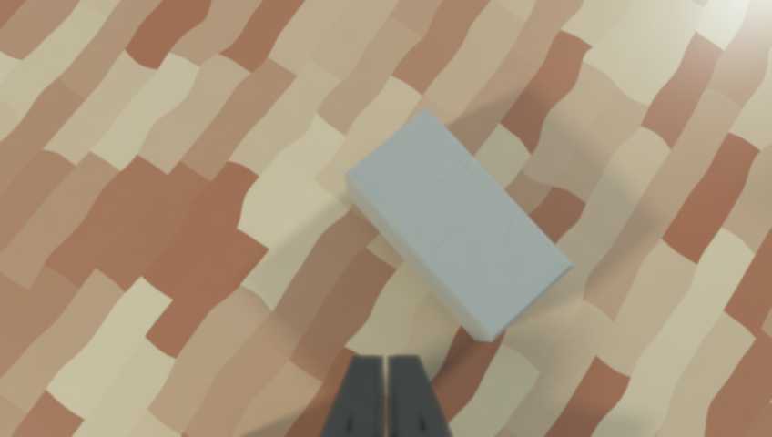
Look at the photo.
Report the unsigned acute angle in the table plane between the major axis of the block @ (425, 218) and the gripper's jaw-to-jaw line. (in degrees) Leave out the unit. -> 49
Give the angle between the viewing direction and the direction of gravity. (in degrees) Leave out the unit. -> 11
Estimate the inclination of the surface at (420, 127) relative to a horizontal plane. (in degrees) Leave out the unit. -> 0
